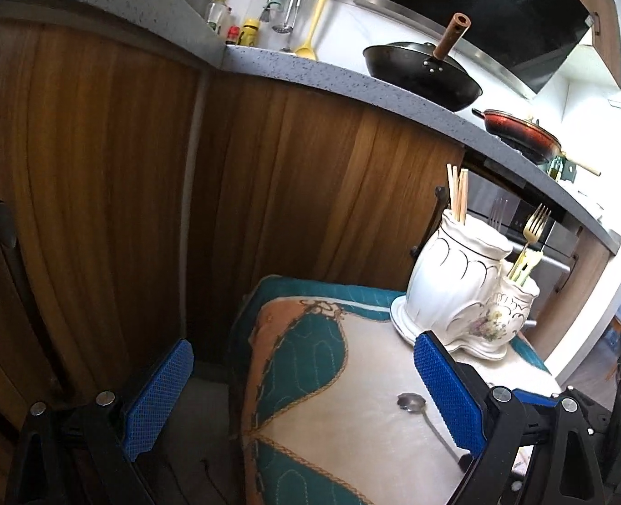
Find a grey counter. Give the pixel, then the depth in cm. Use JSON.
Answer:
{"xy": [350, 82], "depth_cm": 36.1}

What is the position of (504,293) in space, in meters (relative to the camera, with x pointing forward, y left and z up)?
(0.259, -0.218, -0.044)

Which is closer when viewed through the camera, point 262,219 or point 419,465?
point 419,465

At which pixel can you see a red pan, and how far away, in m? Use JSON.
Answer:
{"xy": [523, 132], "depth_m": 0.639}

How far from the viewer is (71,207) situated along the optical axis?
5.45 inches

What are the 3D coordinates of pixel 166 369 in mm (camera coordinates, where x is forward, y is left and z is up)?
(79, 48, -39)

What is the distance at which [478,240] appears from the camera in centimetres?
22.5

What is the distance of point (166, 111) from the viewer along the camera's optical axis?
0.264m

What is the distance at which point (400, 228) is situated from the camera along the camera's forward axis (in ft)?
1.704

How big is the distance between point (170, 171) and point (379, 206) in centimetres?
35.4

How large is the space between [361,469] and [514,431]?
162 mm

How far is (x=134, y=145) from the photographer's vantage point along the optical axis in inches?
8.48

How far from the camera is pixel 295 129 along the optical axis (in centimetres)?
41.6

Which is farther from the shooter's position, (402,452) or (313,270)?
(313,270)

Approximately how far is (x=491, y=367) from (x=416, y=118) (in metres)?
0.387

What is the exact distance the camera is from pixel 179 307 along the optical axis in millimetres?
538

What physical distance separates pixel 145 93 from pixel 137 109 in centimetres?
1.9

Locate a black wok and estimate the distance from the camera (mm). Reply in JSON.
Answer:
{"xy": [423, 73], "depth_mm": 541}

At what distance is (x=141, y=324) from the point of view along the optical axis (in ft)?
1.029

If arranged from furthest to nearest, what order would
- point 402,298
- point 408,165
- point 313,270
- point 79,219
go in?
point 313,270 → point 408,165 → point 402,298 → point 79,219
